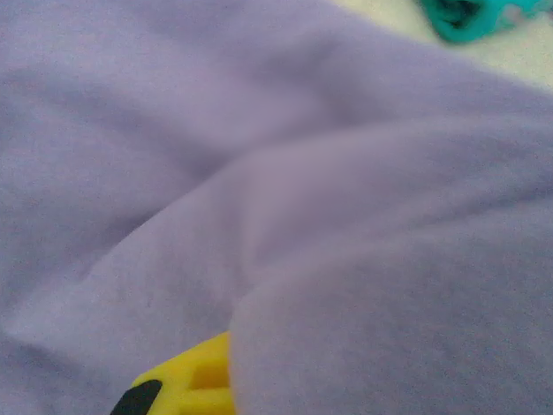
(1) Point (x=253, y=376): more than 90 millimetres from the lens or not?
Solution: No
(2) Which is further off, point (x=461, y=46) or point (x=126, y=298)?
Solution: Point (x=461, y=46)
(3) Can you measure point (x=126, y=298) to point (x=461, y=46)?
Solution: 375 millimetres
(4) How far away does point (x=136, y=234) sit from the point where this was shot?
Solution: 180 millimetres
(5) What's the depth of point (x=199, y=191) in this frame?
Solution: 191 millimetres
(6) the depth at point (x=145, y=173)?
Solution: 196 millimetres
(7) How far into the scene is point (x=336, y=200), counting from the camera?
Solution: 183 millimetres
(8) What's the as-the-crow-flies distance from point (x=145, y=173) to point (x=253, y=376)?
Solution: 157 millimetres
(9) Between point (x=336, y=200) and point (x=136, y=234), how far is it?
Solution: 106 millimetres
